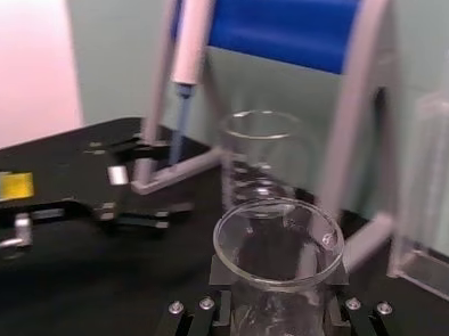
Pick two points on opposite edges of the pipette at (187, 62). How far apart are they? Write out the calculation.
Physical size ≈ 3.2 cm
Edges: (174, 61), (202, 65)
Apparent size = √((202 - 174)² + (65 - 61)²) = 28 px
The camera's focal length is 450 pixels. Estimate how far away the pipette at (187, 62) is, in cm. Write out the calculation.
Distance = focal length · physical size / apparent size = 450 · 3.2 / 28 = 51.4 cm
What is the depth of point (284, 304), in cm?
14.2
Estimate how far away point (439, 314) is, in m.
0.402
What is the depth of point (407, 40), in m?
0.459
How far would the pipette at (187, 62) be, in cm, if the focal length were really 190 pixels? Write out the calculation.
Distance = focal length · physical size / apparent size = 190 · 3.2 / 28 = 21.7 cm
